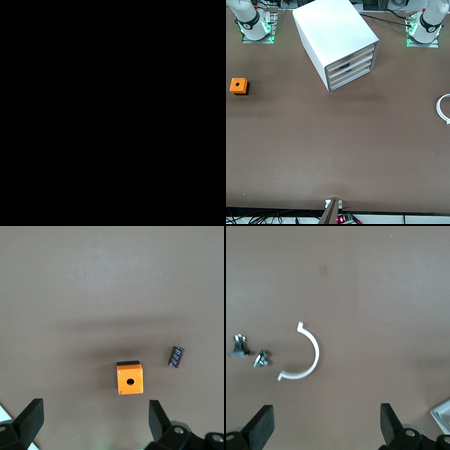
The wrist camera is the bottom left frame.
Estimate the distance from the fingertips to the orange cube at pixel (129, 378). Roughly 362 mm.
